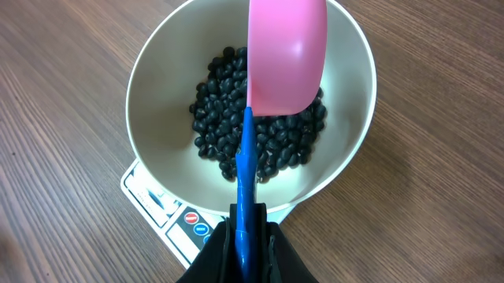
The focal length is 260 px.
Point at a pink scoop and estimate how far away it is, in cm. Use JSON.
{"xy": [287, 22], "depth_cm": 11.0}
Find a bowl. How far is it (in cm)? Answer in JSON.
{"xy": [203, 27], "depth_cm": 21.1}
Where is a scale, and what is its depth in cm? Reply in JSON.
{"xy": [183, 225], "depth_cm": 24.2}
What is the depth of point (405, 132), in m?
0.233
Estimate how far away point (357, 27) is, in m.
0.157
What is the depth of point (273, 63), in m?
0.116
